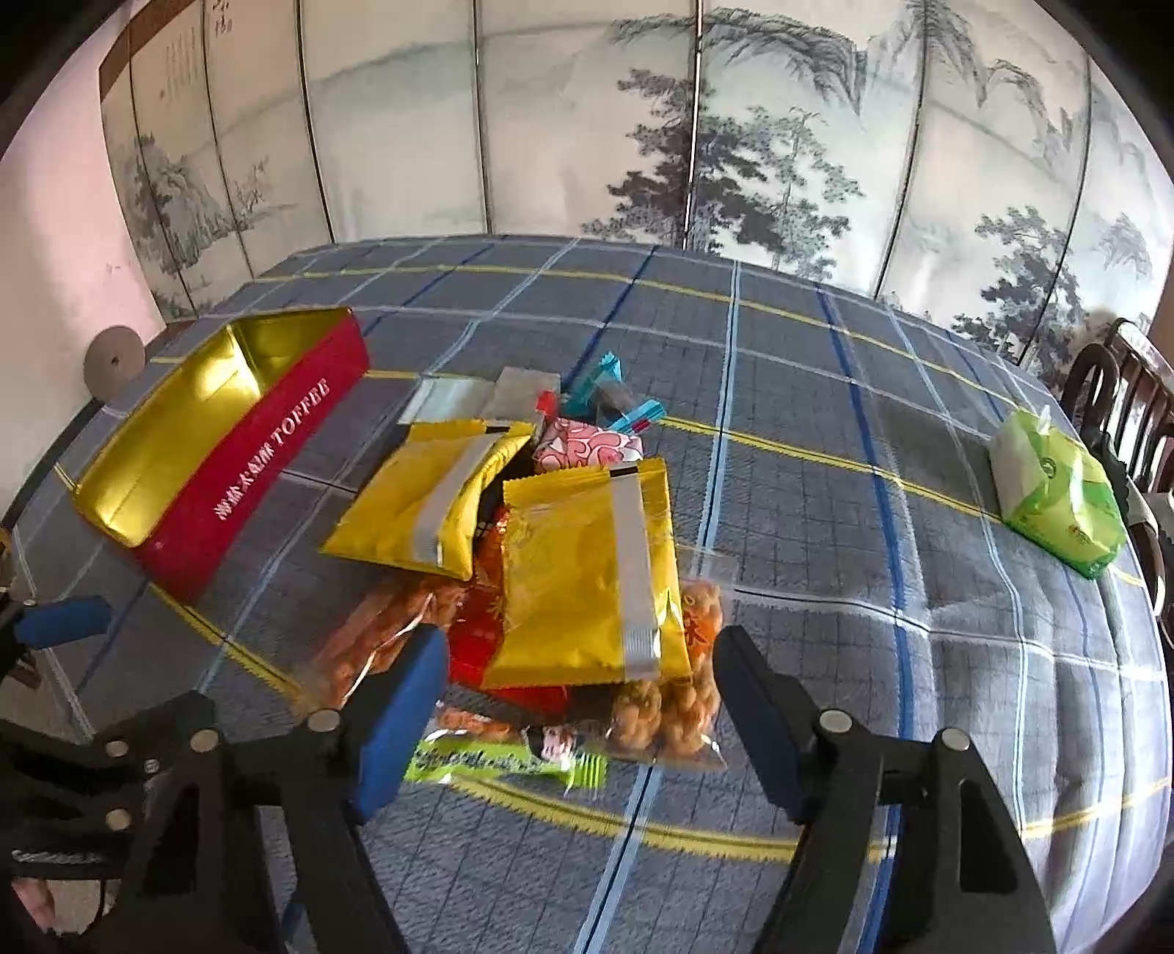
how wide is the yellow snack packet seen at (x=588, y=558), more than 0.05 metres? Write 1 for yes and 0 for no.
Answer:
1
When you look at this picture and think about how far things are from the camera, which would you say is nearer, the plaid cloth or the yellow snack packet seen at (x=588, y=558)?
Answer:
yellow snack packet
How far is the plaid cloth seen at (x=821, y=439) away from the yellow snack packet seen at (x=588, y=558)? Answer in m. Leave out the unit.
Answer:
0.194
